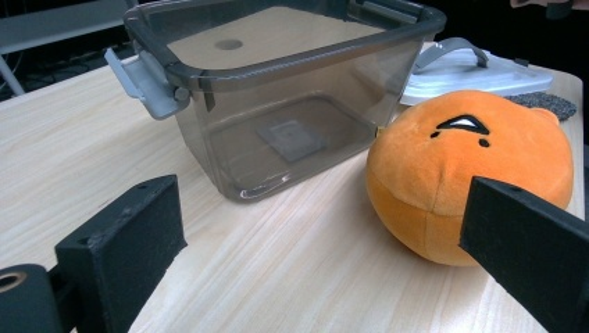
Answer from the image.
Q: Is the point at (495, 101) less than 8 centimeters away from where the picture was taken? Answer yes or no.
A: No
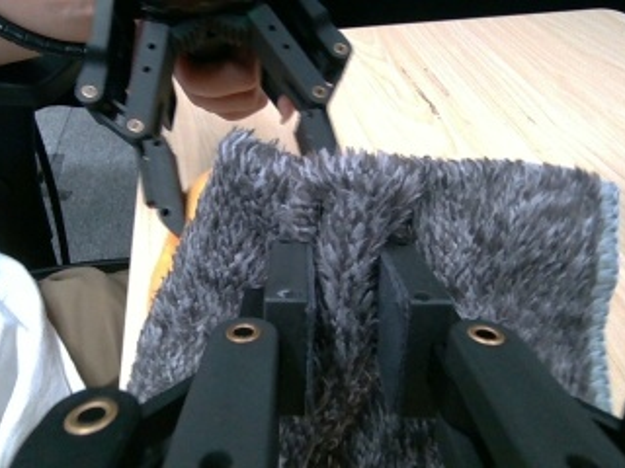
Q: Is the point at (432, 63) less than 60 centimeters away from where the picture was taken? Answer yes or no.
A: Yes
